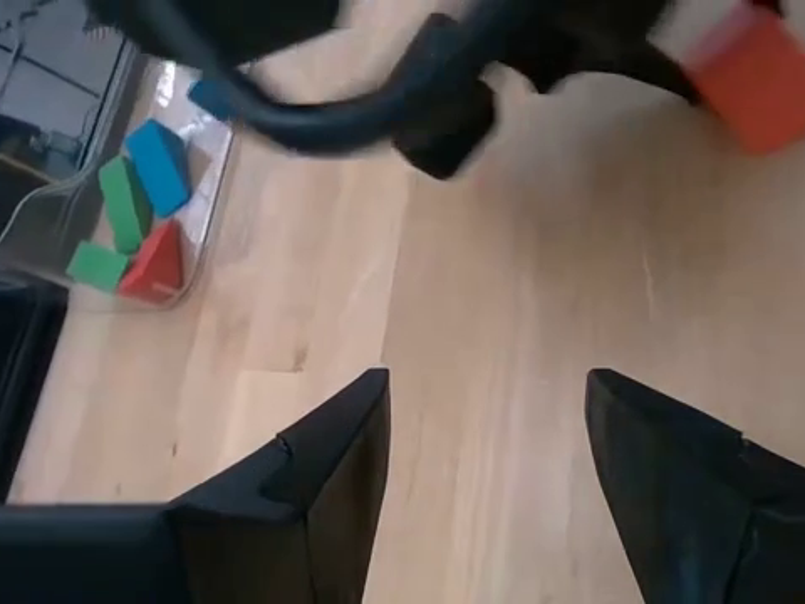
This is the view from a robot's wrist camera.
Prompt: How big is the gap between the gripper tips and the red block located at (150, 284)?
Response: 29.1 centimetres

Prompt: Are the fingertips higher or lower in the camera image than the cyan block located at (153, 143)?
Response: lower

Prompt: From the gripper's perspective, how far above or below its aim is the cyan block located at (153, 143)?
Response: up: 3.5 centimetres

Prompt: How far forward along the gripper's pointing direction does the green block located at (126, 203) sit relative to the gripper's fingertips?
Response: 28.9 centimetres

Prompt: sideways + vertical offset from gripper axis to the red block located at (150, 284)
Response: left: 18.6 centimetres, then down: 4.4 centimetres

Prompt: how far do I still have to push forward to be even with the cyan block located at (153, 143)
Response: 29.6 centimetres

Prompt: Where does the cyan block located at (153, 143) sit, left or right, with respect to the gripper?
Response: left

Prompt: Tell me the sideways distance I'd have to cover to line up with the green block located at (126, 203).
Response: left: 23.1 centimetres

